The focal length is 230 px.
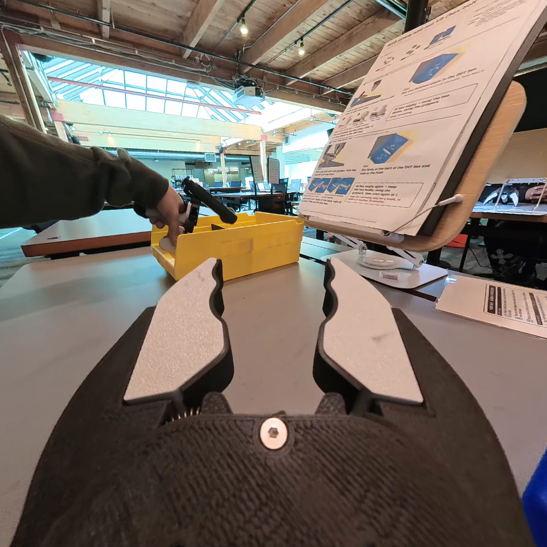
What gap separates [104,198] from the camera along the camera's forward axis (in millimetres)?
376

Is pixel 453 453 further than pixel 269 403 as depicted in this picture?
No

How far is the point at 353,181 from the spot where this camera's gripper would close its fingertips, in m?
0.364

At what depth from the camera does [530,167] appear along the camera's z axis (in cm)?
107.8

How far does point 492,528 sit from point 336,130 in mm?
617

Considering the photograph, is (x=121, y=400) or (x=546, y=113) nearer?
(x=121, y=400)

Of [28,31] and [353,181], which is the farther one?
[28,31]

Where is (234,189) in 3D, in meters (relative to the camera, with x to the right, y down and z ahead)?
(-0.794, -1.727, 4.723)

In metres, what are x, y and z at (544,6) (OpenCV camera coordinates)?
(0.340, -0.336, 0.288)

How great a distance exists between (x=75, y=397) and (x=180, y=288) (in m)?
0.049

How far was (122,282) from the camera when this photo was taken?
1.501 ft

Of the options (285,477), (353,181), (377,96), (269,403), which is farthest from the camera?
(377,96)

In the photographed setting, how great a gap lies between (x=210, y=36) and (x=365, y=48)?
2964mm

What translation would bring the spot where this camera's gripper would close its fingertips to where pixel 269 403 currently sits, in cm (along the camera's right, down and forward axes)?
(-0.4, 11.8, 5.0)

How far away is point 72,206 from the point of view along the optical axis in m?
0.351

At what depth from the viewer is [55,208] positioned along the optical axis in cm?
33.7

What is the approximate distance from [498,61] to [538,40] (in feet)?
22.882

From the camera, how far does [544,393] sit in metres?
0.196

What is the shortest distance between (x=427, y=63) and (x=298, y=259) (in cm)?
41.8

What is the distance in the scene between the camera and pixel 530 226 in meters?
1.160

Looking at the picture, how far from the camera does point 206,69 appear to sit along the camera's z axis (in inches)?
175.62

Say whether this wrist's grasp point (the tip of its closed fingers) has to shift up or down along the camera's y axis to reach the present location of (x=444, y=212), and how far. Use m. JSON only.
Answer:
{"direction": "up", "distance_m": 0.072}

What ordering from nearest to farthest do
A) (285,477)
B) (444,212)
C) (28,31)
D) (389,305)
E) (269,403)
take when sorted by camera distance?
1. (285,477)
2. (389,305)
3. (269,403)
4. (444,212)
5. (28,31)

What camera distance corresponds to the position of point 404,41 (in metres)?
0.477

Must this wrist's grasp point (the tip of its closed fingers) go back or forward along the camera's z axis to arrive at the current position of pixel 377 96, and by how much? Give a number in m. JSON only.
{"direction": "forward", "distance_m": 0.318}

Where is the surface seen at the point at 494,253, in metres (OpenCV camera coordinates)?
(1.314, -0.118, 1.367)

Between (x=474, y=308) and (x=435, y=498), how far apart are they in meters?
0.391
